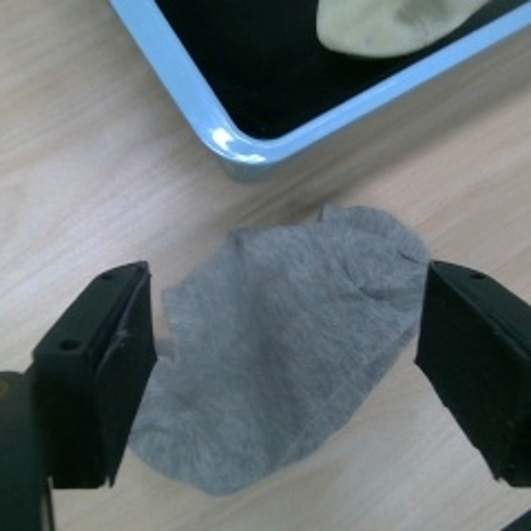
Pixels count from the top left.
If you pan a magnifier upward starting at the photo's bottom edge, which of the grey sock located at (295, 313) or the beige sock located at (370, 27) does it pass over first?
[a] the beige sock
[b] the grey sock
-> [b] the grey sock
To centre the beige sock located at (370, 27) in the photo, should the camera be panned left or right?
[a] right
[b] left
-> [a] right
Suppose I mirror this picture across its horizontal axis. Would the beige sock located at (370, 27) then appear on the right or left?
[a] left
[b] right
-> [b] right
